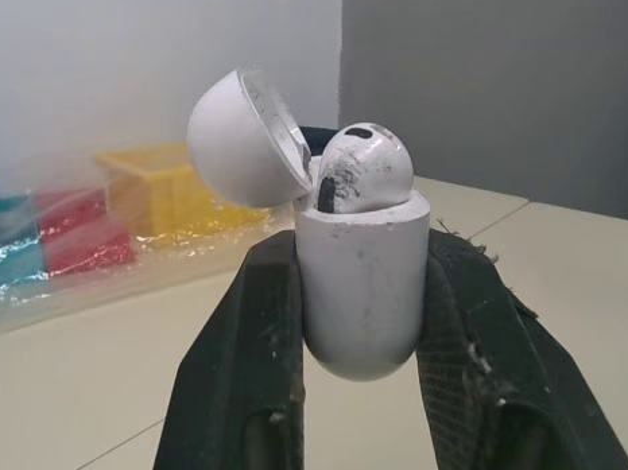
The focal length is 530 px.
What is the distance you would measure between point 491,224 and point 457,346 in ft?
1.83

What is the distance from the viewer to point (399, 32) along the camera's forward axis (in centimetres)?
83.8

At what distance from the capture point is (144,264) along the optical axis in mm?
442

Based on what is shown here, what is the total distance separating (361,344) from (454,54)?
2.659 ft

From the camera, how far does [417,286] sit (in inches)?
3.09

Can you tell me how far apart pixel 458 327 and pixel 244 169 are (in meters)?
0.04

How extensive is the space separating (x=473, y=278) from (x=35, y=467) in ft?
0.82

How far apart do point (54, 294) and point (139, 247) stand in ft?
0.29

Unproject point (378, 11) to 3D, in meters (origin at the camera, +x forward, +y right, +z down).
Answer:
(0.847, 0.106, -0.370)

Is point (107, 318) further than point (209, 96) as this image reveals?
Yes

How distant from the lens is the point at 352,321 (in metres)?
0.08

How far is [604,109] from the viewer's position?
0.83 m

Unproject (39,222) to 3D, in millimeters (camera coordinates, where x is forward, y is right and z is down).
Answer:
(460, -242, -11)

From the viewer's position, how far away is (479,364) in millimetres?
63

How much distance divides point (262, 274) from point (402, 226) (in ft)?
0.07

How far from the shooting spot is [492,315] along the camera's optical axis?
68 mm

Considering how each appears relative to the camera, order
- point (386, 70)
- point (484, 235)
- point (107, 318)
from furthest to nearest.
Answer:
point (386, 70)
point (484, 235)
point (107, 318)

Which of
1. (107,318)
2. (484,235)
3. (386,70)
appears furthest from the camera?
(386,70)

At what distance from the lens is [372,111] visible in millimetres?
909

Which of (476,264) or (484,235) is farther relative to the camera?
(484,235)

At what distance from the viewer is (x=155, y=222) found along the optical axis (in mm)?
489

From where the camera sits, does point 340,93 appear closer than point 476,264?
No

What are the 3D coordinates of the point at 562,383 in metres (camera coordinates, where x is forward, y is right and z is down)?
(0.063, 0.029, 0.018)
